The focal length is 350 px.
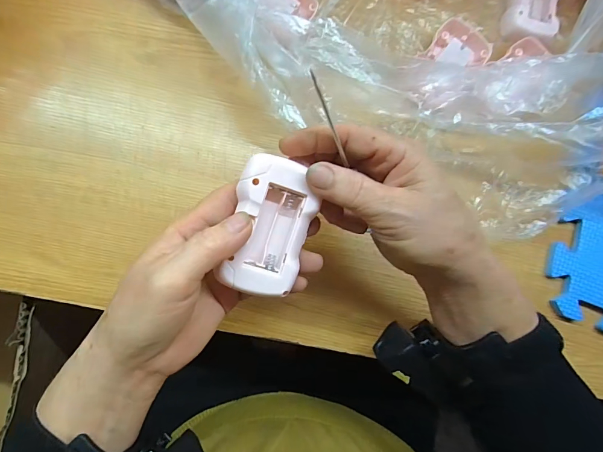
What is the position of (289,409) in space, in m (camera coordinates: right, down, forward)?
(-0.014, 0.177, 0.341)

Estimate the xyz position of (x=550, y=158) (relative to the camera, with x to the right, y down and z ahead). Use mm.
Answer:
(214, -58, 328)

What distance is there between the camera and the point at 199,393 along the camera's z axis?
437mm

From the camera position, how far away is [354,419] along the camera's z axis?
35.9 cm

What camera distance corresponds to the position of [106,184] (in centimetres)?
29.0

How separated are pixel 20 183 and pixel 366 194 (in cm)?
28.3

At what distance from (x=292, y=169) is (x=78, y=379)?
0.552 feet

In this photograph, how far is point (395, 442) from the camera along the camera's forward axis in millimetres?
368

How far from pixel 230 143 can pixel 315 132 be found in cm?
12.5

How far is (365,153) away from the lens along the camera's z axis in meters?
0.216

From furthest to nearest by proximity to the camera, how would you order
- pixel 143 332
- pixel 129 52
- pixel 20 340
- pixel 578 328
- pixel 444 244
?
pixel 578 328 → pixel 129 52 → pixel 20 340 → pixel 444 244 → pixel 143 332

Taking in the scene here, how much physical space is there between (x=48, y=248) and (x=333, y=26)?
11.57 inches

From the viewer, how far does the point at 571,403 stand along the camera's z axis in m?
0.264

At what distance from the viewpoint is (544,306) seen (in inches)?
13.86

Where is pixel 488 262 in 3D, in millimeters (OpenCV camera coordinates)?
(107, 21, 216)

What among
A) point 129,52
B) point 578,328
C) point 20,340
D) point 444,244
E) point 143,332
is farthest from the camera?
point 578,328

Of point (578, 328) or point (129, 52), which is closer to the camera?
point (129, 52)

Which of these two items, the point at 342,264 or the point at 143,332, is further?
the point at 342,264

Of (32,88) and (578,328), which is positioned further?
(578,328)

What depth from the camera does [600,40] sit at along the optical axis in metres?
0.366

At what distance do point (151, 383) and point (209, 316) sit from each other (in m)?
0.051

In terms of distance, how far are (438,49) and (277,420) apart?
39.0 cm

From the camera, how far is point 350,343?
12.20 inches
